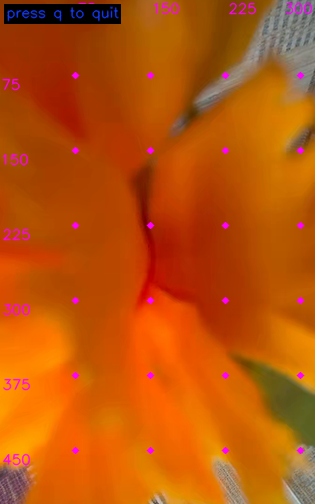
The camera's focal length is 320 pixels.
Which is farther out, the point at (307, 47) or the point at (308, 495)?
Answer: the point at (308, 495)
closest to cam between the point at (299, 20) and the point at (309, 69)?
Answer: the point at (299, 20)
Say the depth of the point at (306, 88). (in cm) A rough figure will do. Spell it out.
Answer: fifty-one centimetres
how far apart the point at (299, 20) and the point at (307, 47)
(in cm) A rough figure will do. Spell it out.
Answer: five centimetres
